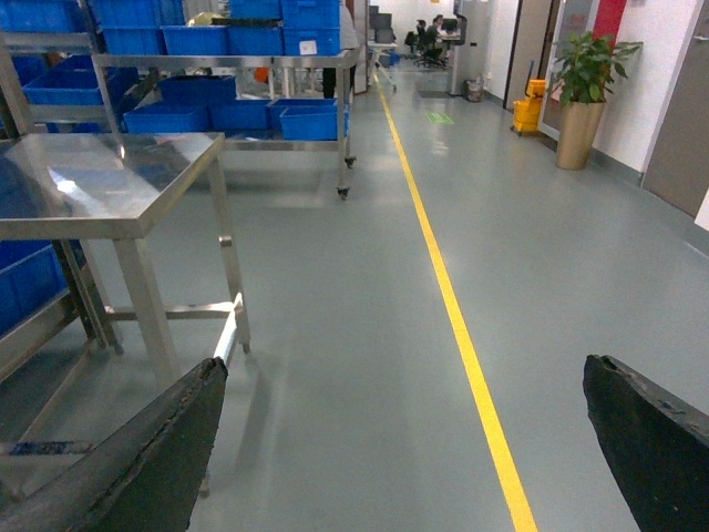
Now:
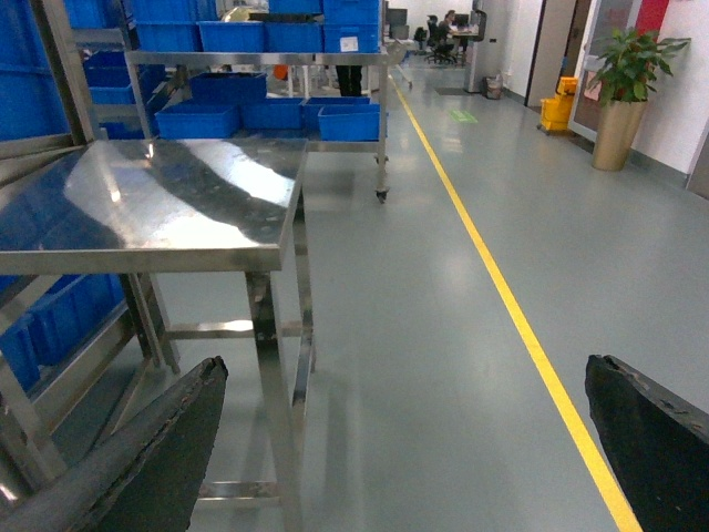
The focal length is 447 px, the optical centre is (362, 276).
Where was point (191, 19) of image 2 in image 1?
[155, 24]
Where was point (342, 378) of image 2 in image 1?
[274, 358]
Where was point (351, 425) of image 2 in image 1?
[275, 399]
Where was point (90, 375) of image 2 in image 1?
[26, 350]
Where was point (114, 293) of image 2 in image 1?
[59, 280]
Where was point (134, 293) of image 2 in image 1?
[75, 278]
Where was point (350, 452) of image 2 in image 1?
[269, 423]
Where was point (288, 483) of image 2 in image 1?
hidden
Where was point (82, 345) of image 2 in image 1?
[21, 323]
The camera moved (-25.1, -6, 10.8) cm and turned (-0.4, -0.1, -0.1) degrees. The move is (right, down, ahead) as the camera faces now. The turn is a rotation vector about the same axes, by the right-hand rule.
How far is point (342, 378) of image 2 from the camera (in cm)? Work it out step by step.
Match in image 1: (274, 358)
Lens distortion: small
With the camera's turn undone = (274, 358) rotated by (0.4, 0.1, 0.1) degrees = (275, 355)
Parallax in x = 275 - 342 = -67 px
Pixels from centre = 275 - 362 = -87 px
Depth = (focal length * move right - pixels from centre * move ahead) / parallax = (447 * (-25.1) - (-87) * 10.8) / (-67) = (-11219.7 - (-939.6)) / (-67) = -10280.1 / (-67) = 153.4 cm
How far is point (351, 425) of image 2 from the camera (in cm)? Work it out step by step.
Match in image 1: (275, 399)
Lens distortion: small
With the camera's turn undone = (275, 399) rotated by (0.4, 0.1, 0.1) degrees = (276, 395)
Parallax in x = 276 - 351 = -75 px
Pixels from centre = 276 - 362 = -86 px
Depth = (focal length * move right - pixels from centre * move ahead) / parallax = (447 * (-25.1) - (-86) * 10.8) / (-75) = (-11219.7 - (-928.8)) / (-75) = -10290.9 / (-75) = 137.2 cm
